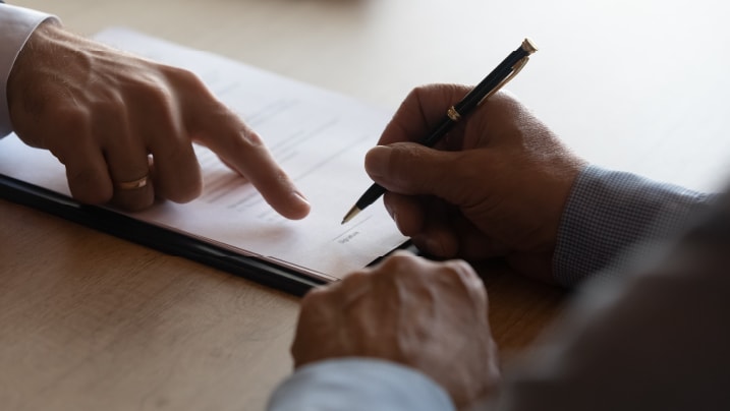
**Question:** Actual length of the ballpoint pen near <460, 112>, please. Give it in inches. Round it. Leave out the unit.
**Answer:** 5

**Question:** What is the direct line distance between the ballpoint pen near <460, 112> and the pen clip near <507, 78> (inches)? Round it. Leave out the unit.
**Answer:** 1

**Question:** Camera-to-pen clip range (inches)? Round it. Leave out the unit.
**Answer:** 32

